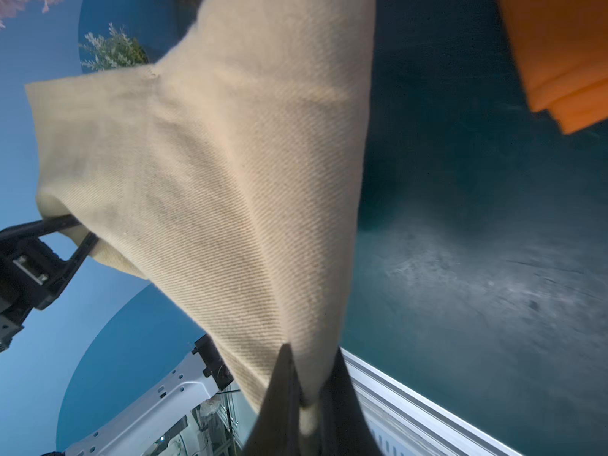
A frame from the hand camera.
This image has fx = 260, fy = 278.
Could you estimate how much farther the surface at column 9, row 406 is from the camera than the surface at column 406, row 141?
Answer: 271 mm
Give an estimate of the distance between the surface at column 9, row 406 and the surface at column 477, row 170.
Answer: 927 mm
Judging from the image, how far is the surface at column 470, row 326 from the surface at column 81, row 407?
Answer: 844 mm
